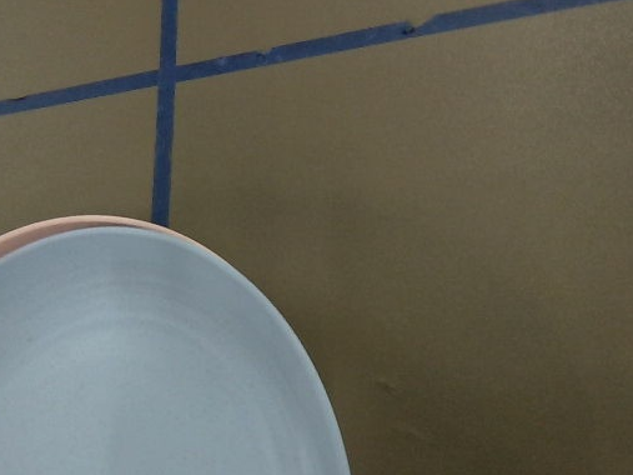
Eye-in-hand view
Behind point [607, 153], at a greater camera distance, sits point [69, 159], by 6.3 cm.
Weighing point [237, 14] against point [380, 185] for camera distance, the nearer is point [380, 185].
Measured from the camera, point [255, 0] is 30.7 cm away.
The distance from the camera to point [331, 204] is 26.5 cm.
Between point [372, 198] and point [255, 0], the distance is 13.0 cm.
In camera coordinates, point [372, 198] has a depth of 26.1 cm.
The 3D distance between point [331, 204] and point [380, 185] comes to 2.3 cm.
